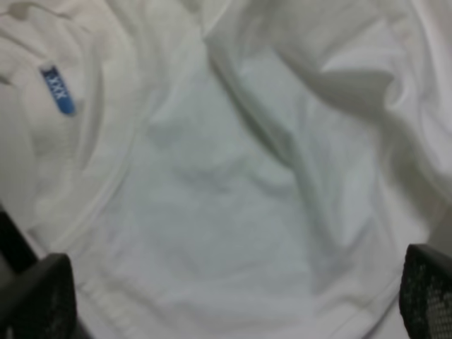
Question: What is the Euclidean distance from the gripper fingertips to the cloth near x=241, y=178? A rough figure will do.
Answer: 15 centimetres.

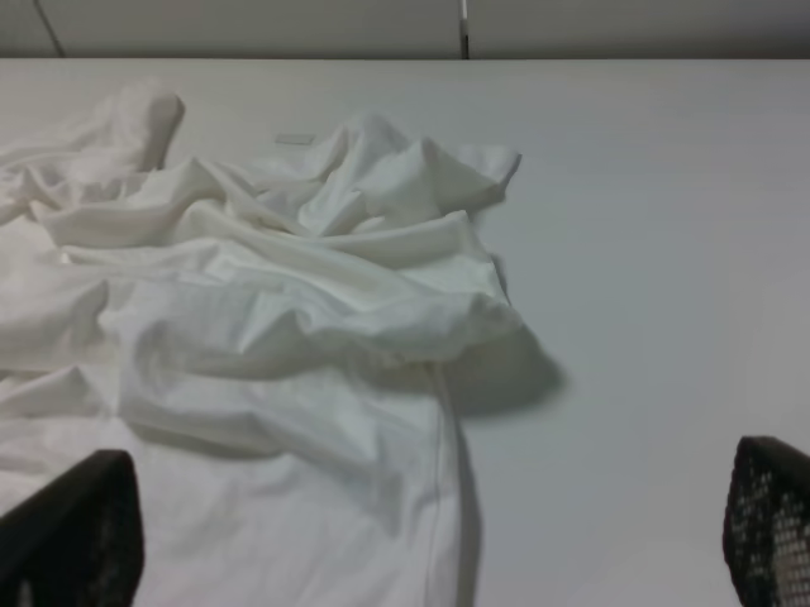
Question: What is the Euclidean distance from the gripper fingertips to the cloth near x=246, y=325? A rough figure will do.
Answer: 33 centimetres.

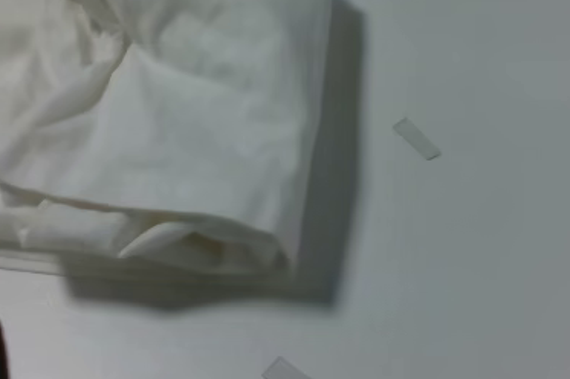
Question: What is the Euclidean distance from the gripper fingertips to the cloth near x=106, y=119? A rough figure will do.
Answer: 35 centimetres.

